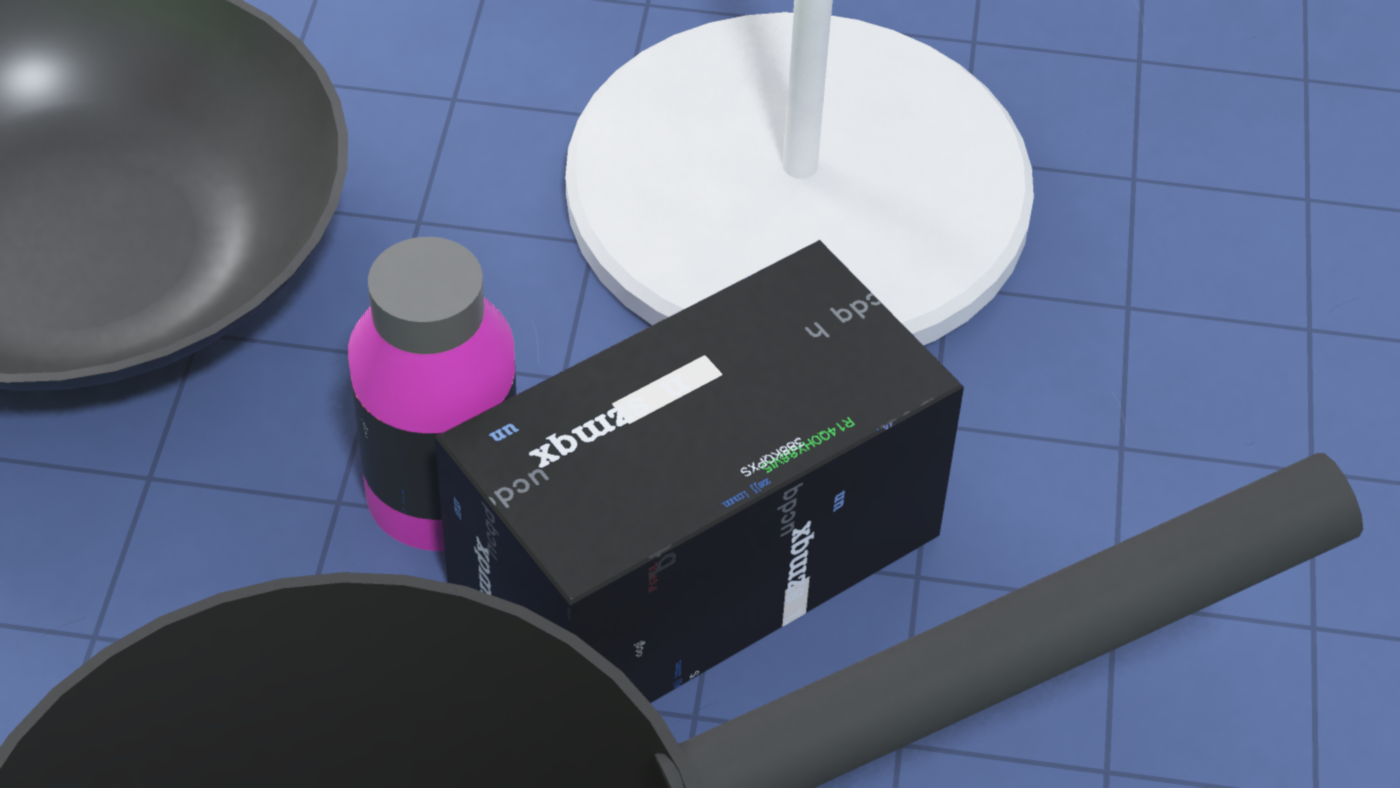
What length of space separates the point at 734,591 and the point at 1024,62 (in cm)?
26.2

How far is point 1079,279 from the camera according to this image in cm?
80.4

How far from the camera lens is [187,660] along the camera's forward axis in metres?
0.613

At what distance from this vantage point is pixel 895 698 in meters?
0.584

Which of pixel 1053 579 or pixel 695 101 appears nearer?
pixel 1053 579

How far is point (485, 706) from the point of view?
63.9 cm

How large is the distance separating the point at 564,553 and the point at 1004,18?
0.317 m

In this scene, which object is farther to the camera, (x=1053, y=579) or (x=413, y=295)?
(x=413, y=295)

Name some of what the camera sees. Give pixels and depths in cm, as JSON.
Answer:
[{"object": "box", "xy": [707, 472], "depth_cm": 66.5}]

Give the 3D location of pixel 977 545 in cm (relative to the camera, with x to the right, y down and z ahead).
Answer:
(7.9, 4.3, 73.8)

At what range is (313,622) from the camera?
2.032ft

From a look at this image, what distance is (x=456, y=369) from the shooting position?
680 millimetres

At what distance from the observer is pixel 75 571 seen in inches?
28.52

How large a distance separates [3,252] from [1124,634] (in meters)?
0.384

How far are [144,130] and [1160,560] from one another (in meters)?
0.388

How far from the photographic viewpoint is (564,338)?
783 millimetres

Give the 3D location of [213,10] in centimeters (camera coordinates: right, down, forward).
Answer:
(-15.5, -12.2, 81.9)

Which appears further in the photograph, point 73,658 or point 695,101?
point 695,101
